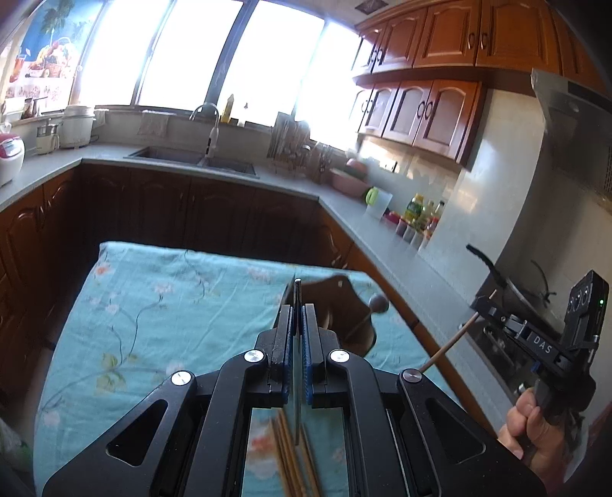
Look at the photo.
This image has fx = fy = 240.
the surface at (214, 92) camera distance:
1.43 meters.
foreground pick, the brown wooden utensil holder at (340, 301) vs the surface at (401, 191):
The brown wooden utensil holder at (340, 301).
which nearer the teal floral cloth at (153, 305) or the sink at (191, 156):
The teal floral cloth.
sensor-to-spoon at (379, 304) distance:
0.35 meters.
